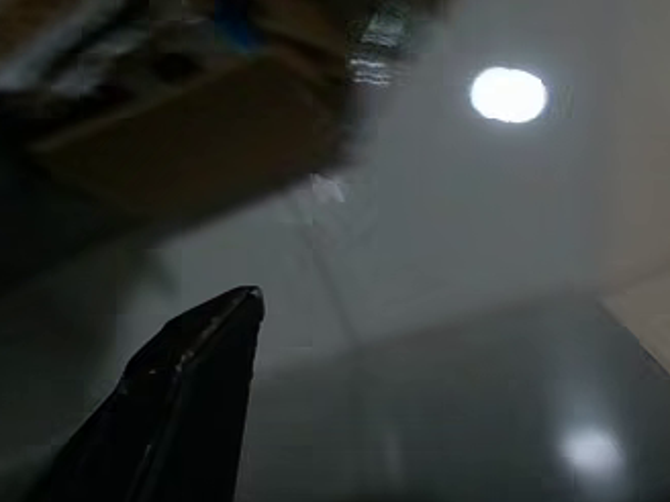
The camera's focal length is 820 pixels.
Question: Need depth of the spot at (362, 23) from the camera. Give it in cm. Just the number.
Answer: 95.4

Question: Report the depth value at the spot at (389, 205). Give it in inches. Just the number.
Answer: 39.2

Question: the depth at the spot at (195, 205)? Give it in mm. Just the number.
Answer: 1065

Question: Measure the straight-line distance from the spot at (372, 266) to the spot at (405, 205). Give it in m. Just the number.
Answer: 0.085

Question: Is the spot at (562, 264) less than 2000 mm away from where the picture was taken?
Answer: Yes.

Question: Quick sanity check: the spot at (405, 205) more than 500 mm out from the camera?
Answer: Yes.

